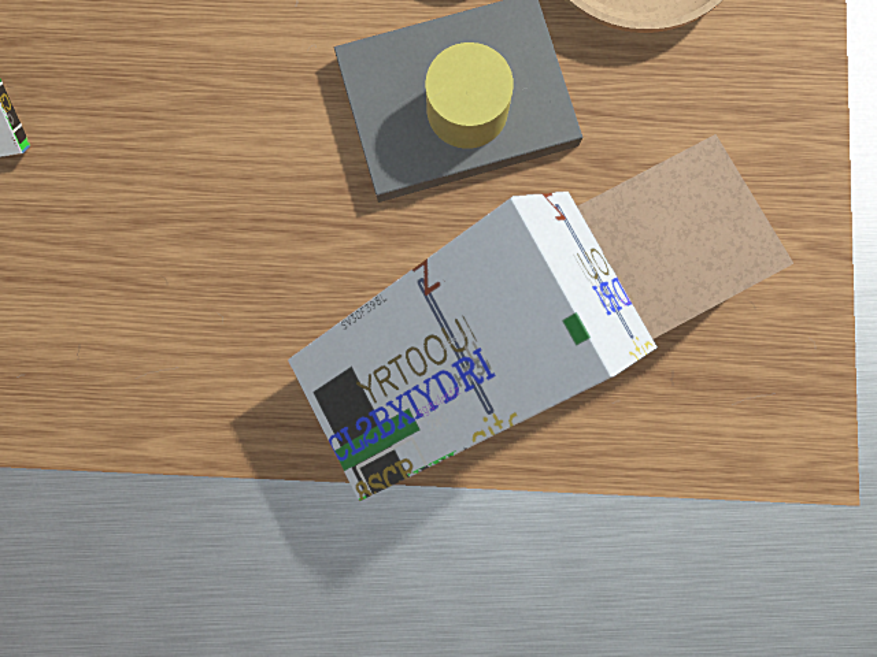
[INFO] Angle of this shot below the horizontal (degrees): 83°
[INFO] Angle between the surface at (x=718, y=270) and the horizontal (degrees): 0°
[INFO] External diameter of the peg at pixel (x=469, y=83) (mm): 40 millimeters
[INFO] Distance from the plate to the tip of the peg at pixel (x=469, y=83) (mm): 29 millimeters
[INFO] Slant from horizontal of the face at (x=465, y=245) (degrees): 38°
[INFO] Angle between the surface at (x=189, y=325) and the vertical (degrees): 90°
